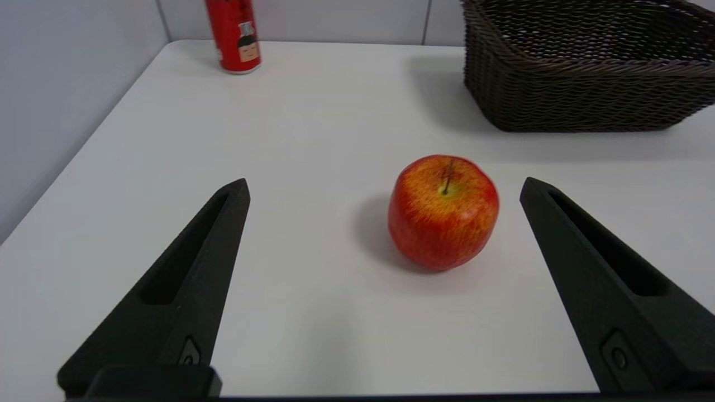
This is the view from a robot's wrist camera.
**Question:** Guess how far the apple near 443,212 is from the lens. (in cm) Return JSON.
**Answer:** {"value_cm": 23.1}

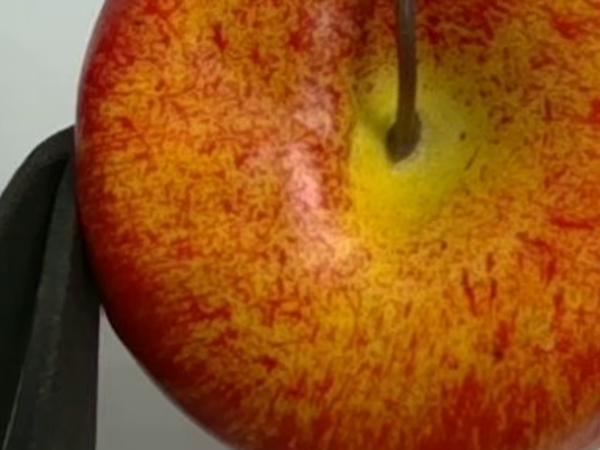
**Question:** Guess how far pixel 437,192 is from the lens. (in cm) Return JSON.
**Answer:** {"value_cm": 9.6}

